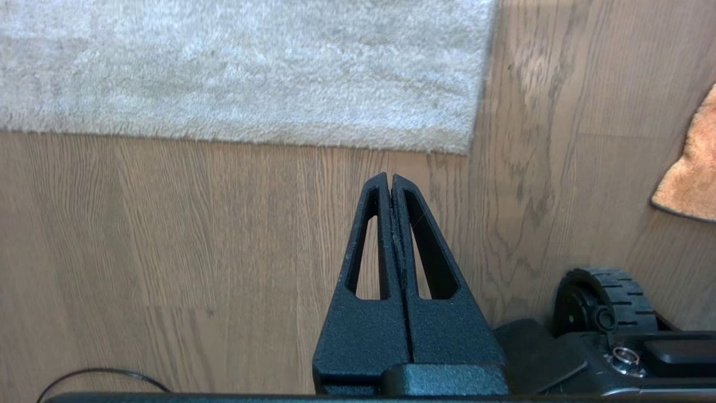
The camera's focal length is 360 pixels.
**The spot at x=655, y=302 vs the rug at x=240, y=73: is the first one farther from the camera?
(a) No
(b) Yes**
(b) Yes

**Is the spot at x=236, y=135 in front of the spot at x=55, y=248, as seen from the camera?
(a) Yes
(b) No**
(a) Yes

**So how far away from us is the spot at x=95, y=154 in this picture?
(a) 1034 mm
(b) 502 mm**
(b) 502 mm

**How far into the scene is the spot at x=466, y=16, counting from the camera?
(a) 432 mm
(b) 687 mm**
(a) 432 mm

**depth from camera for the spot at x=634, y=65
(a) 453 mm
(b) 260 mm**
(a) 453 mm

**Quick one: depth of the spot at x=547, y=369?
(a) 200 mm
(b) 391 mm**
(b) 391 mm

